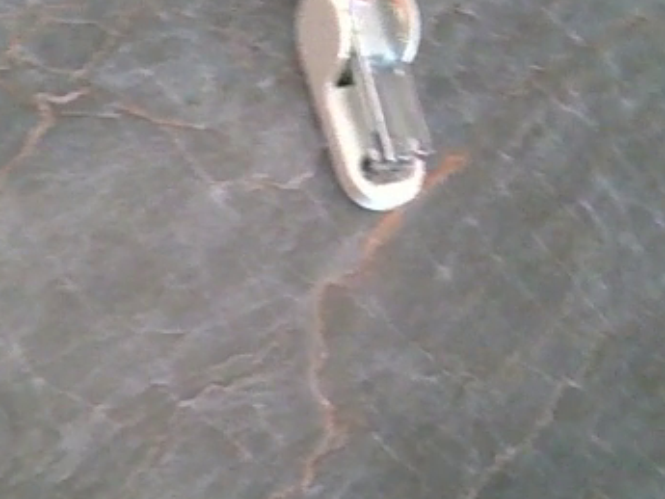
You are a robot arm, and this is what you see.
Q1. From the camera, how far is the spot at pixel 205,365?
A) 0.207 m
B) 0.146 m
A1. A) 0.207 m

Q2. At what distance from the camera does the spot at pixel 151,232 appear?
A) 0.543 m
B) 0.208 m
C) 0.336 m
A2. B) 0.208 m

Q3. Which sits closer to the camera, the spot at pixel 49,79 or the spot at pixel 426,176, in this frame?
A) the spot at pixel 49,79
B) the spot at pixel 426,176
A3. A) the spot at pixel 49,79

